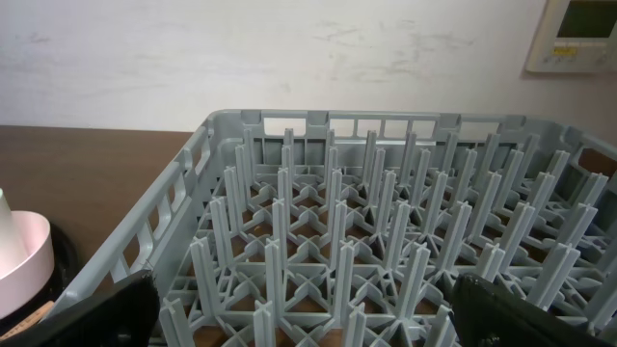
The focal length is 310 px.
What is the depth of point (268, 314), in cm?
17.4
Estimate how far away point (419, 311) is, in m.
0.272
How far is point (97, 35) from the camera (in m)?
0.562
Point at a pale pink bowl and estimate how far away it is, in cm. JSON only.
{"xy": [24, 280], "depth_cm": 26.8}
